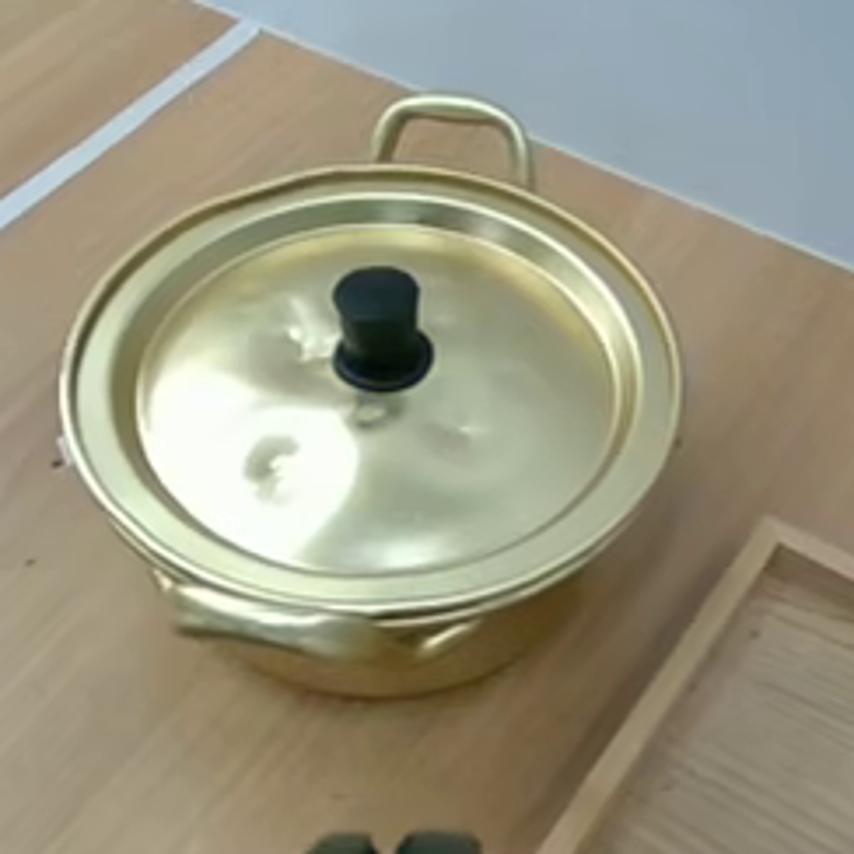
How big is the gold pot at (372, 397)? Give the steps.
True size: about 16.6 cm
Edges: (244, 193), (532, 640)
Size in the image = sqrt((532 - 244)^2 + (640 - 193)^2) = 532 px
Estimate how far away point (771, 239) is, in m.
0.537
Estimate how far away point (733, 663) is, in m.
0.403
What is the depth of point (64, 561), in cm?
42.4
